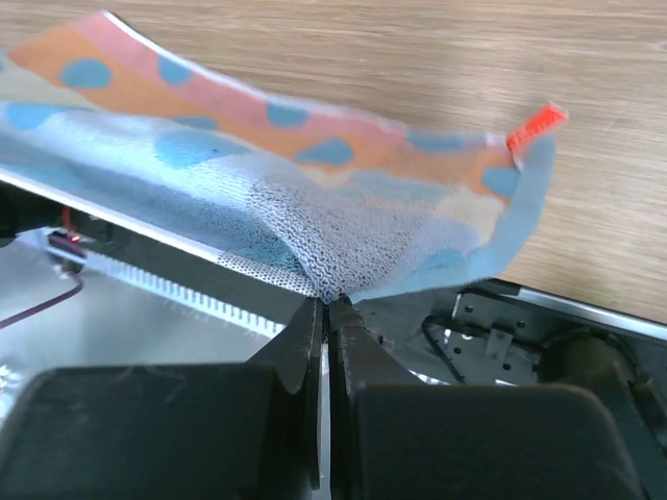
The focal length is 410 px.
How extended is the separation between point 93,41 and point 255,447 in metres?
0.486

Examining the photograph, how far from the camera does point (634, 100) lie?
0.255 metres

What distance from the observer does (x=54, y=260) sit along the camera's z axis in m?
0.565

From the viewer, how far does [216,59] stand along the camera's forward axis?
36.9 cm

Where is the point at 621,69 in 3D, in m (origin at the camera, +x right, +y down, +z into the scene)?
(0.180, -0.113, 0.253)

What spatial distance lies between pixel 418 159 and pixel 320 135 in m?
0.084

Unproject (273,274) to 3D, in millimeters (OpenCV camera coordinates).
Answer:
(-22, 9, 148)

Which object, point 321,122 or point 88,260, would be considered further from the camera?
point 88,260

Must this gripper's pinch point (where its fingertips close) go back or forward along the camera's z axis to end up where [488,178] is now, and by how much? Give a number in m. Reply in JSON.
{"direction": "forward", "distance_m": 0.135}

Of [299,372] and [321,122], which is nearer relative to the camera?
[299,372]

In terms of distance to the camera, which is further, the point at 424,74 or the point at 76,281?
the point at 76,281

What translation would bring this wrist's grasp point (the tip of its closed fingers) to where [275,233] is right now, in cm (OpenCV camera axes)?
(-2.1, -2.4, 1.4)

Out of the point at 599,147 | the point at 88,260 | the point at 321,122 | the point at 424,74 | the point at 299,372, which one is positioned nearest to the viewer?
the point at 299,372

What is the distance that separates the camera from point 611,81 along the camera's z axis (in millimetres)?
257

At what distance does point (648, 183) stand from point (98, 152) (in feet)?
1.088

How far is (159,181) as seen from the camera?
198 millimetres

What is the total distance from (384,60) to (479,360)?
0.255m

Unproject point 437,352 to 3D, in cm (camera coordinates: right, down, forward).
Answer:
(9.1, 9.1, 36.2)

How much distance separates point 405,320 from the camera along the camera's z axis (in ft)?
1.203

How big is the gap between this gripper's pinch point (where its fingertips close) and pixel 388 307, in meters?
0.230

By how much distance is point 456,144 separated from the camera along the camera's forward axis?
0.302 metres

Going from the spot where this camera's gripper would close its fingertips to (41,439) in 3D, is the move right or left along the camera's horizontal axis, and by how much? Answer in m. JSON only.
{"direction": "left", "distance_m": 0.019}

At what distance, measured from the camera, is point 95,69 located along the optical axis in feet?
1.269

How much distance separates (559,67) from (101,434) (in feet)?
1.041

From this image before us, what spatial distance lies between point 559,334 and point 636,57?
0.187 metres

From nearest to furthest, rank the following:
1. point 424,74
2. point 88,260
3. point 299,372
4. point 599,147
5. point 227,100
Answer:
point 299,372
point 599,147
point 424,74
point 227,100
point 88,260

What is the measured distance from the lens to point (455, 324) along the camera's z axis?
1.129 feet
